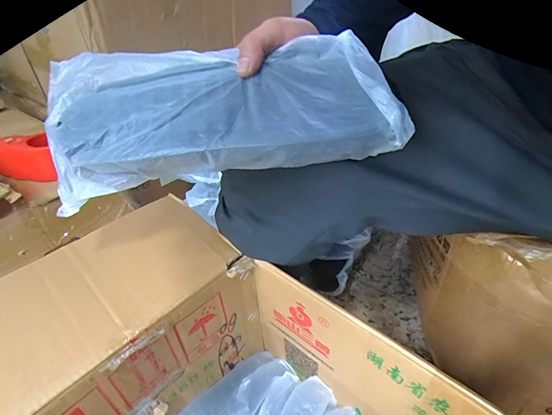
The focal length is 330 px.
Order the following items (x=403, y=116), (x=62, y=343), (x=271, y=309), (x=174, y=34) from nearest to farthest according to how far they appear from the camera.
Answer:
(x=403, y=116) < (x=62, y=343) < (x=271, y=309) < (x=174, y=34)

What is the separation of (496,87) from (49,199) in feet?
1.95

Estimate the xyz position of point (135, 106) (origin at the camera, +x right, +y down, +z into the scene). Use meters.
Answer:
(-0.122, -0.087, 0.289)

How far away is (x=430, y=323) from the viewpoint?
22.54 inches

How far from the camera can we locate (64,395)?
0.929 feet

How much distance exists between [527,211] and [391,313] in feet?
1.43

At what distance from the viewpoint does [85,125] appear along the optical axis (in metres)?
0.28

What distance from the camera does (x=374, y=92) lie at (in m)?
0.27

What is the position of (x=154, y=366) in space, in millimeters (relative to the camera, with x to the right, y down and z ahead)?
(-128, 167, 351)

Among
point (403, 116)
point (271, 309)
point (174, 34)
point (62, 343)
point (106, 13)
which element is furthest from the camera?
point (174, 34)

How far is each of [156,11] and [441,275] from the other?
0.67 meters

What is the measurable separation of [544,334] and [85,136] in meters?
0.53

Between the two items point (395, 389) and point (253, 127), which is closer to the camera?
point (253, 127)

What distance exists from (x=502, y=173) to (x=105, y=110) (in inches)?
14.54

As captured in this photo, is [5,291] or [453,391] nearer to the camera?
[453,391]

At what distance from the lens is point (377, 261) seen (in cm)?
81.3

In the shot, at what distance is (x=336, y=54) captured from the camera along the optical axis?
1.001ft

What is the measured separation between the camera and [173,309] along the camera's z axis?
1.126ft

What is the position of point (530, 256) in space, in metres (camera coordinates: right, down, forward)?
(0.278, 0.053, 0.364)

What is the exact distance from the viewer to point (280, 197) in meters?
0.35

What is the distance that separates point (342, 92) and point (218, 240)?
0.23m

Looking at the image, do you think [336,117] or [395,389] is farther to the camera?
[395,389]

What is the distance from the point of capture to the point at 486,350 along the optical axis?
464mm
